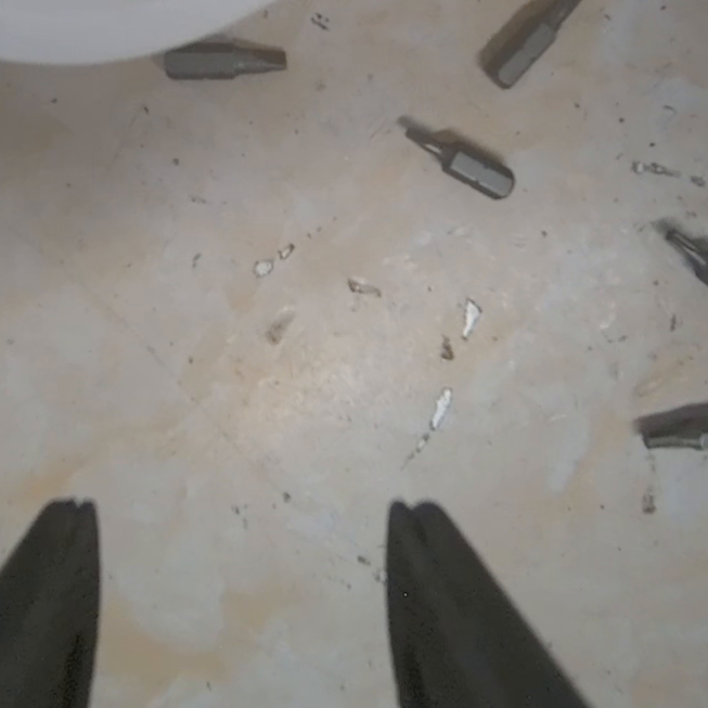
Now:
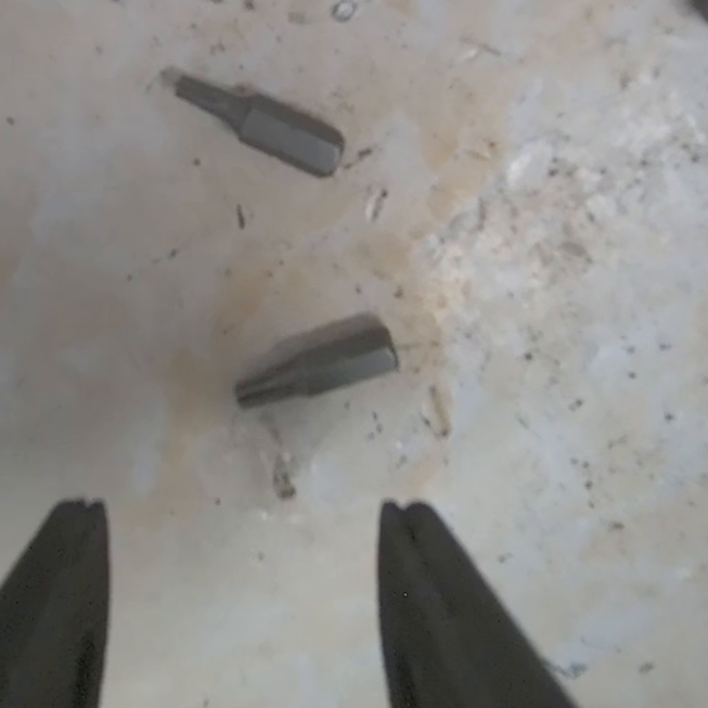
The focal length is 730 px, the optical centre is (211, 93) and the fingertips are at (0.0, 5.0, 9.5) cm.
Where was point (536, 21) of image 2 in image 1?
out of view
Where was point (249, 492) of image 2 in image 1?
[625, 504]
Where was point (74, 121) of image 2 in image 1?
[585, 241]
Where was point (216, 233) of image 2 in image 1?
[654, 330]
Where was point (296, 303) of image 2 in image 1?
[692, 385]
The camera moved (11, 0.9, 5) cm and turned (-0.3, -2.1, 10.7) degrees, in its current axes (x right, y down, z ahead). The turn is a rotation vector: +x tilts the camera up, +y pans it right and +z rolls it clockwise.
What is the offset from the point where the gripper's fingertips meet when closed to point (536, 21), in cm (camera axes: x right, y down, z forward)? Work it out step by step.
Same point in image 1: out of view, so can't triangulate
Depth by eye ~ 10.1 cm
Right of the camera = (x - centre x) * depth / focal length = (536 - 211) * 10.1 / 730 = 4.5 cm
Down from the camera = (y - centre y) * depth / focal length = (21 - 93) * 10.1 / 730 = -1.0 cm
Offset = (right, down, depth) - fingertips = (4.5, -1.0, 10.1) - (0.0, 5.0, 9.5) = (4.5, -6.0, 0.6) cm
Between the fingers? no
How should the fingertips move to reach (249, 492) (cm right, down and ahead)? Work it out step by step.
Same point in image 1: (625, 504)
Lens distortion: small
With the camera's turn undone = (625, 504) rotated by (0.3, 2.1, -10.7) degrees = (731, 421)
Parallax in x = 731 - 249 = 482 px
Pixels from centre = 731 - 211 = 520 px
Depth = (focal length * move right - pixels from centre * move ahead) / parallax = (730 * 11 - 520 * 5) / 482 = (8030 - 2600) / 482 = 5430 / 482 = 11.3 cm
Right of the camera ~ 0.6 cm
Down from the camera ~ 5.8 cm
Offset = (right, down, depth) - fingertips = (0.6, 5.8, 11.3) - (0.0, 5.0, 9.5) = (0.6, 0.8, 1.8) cm
Between the fingers? maybe
